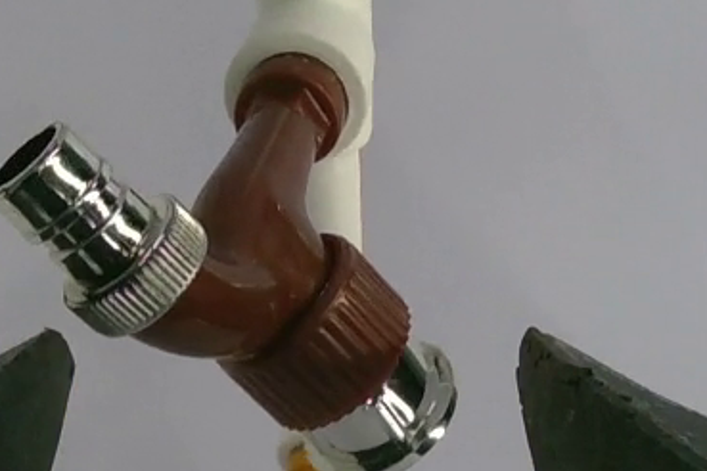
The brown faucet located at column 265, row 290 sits 1 inch from the gripper's fingertips.
